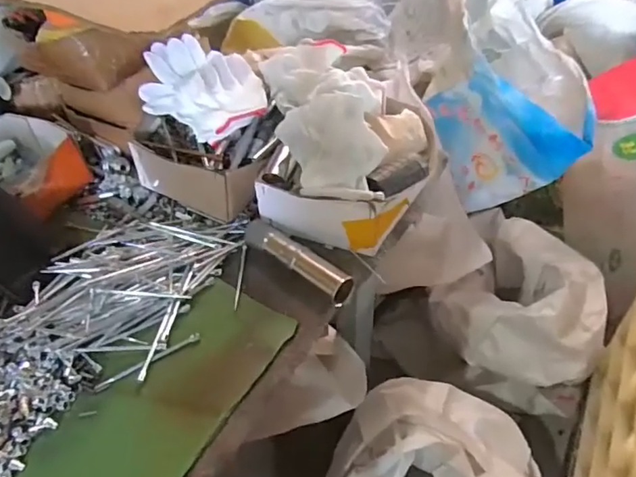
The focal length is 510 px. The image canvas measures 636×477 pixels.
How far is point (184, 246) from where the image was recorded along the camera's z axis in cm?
49.6

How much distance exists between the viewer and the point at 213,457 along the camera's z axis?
36.6 cm

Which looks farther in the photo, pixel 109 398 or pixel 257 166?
pixel 257 166

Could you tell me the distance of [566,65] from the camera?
791 mm

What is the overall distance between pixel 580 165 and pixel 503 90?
1.019 feet

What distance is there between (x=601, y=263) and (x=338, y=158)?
0.729m

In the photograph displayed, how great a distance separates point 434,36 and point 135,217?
1.123 meters

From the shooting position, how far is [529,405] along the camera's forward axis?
95.0cm

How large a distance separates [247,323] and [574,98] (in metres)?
0.615

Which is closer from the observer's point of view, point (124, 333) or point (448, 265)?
point (124, 333)

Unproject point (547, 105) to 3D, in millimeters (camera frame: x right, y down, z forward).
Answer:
(361, -210, 830)

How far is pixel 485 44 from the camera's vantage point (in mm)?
907

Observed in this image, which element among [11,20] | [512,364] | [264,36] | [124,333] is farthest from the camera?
[264,36]

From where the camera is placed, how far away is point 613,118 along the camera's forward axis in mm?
827

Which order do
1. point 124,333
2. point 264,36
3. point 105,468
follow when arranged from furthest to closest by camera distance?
point 264,36 → point 124,333 → point 105,468

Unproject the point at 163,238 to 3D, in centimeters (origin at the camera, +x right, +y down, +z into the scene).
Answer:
(-15.5, 0.0, 50.1)

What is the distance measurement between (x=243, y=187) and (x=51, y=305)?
0.209m

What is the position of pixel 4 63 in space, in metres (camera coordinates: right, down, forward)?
(-0.393, -0.219, 0.616)

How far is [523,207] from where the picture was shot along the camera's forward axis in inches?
39.79

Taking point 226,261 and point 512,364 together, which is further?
point 512,364

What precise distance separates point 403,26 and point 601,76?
0.687 metres

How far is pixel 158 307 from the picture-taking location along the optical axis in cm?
44.8

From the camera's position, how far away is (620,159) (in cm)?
88.2
